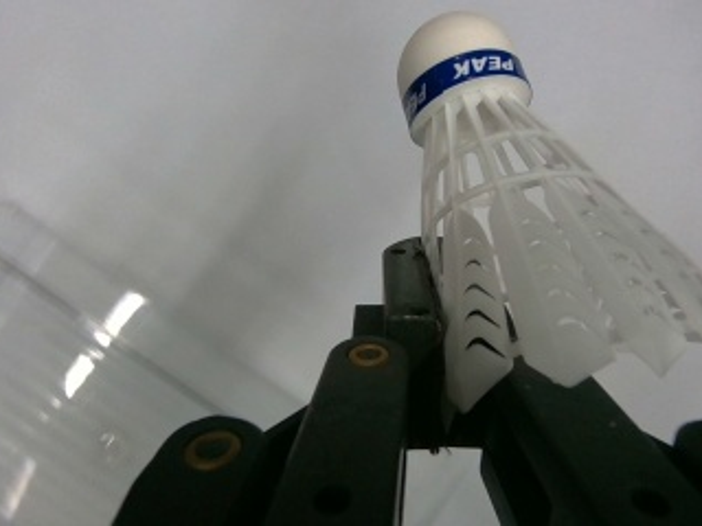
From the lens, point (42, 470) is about 0.26 meters away.
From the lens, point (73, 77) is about 0.26 meters away.
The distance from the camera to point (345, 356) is 0.08 meters.
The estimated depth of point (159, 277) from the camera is 0.26 meters.
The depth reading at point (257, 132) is 0.26 meters.
